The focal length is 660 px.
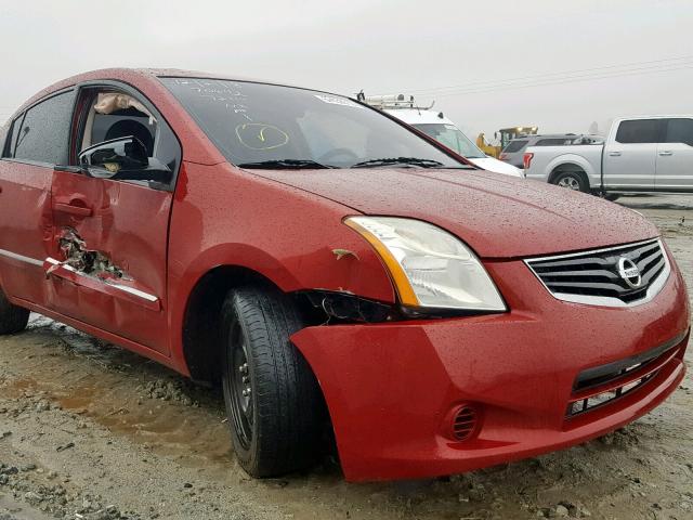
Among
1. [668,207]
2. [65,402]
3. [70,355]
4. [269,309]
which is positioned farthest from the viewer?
[668,207]

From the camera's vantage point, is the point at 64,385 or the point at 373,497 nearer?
the point at 373,497

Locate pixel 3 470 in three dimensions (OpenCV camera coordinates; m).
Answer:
(-1.27, 0.78, 2.44)

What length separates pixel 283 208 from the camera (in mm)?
2150

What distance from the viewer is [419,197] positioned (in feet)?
7.18

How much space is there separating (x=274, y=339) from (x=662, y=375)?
1.35m

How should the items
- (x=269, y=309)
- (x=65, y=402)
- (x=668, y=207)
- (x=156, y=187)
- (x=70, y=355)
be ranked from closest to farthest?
1. (x=269, y=309)
2. (x=156, y=187)
3. (x=65, y=402)
4. (x=70, y=355)
5. (x=668, y=207)

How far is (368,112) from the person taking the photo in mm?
3578

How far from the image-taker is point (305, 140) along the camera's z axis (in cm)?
289

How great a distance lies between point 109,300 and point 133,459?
2.46 ft

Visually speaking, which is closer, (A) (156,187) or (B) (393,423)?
(B) (393,423)

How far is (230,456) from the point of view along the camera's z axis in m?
2.55

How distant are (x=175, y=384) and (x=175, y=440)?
656 mm

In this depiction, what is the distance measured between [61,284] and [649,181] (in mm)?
11965

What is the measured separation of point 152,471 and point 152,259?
816mm

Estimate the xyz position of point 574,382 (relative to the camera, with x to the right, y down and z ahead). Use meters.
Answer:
(0.64, 0.34, 1.84)

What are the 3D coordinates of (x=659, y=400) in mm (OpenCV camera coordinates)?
(1050, 470, 2209)

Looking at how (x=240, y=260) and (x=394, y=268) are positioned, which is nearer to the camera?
(x=394, y=268)

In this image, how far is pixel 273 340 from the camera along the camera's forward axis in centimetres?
214

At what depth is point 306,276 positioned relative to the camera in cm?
202

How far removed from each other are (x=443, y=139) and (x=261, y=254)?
7.81 metres

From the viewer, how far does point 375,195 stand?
2.16m

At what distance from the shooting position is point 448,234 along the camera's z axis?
1956 mm
